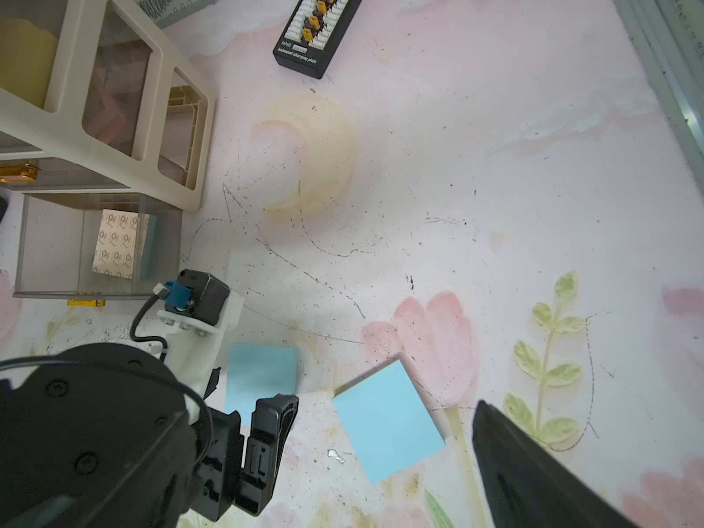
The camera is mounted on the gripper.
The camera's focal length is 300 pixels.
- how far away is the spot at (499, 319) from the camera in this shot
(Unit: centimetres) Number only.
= 28.3
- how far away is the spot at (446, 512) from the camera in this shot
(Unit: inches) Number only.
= 10.7
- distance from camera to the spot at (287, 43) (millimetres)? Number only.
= 350
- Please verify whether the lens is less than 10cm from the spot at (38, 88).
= Nope.
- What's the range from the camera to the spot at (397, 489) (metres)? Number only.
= 0.280
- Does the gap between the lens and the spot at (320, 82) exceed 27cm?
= Yep.
